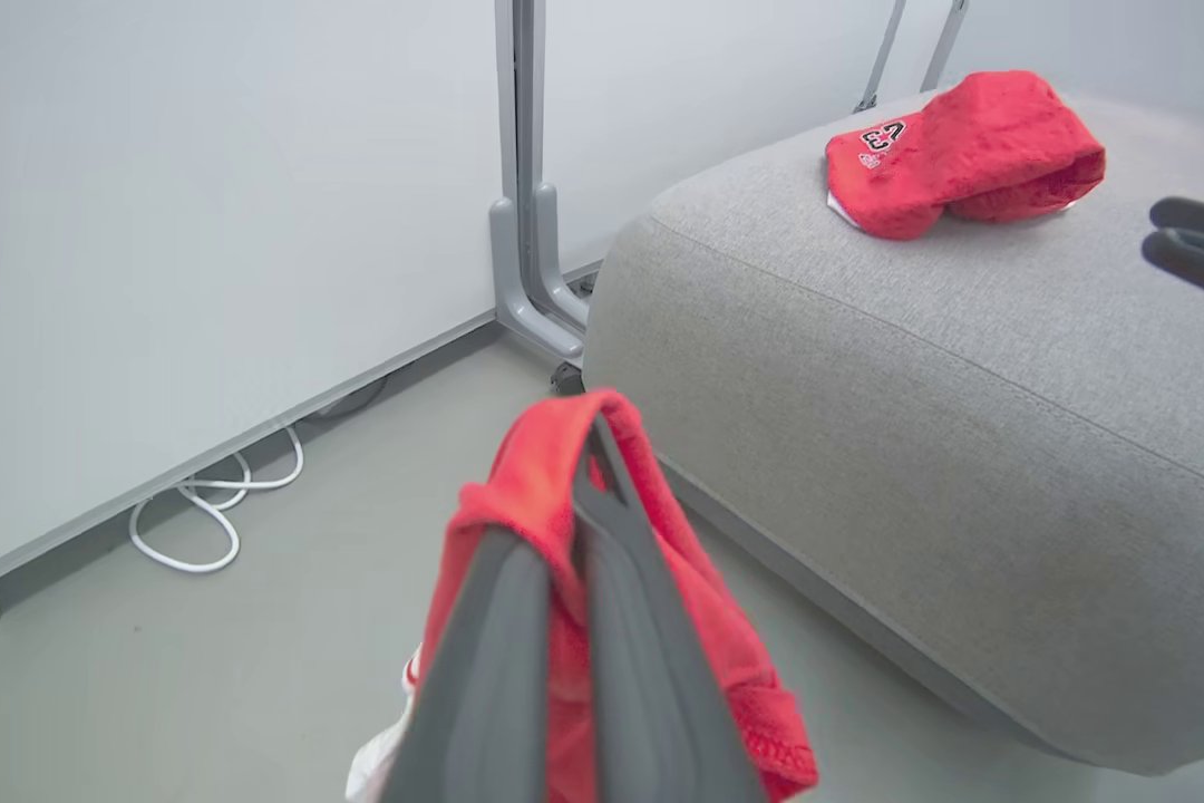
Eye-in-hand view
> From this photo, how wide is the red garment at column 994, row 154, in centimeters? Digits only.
9.3
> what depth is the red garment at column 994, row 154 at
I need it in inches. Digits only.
13.7
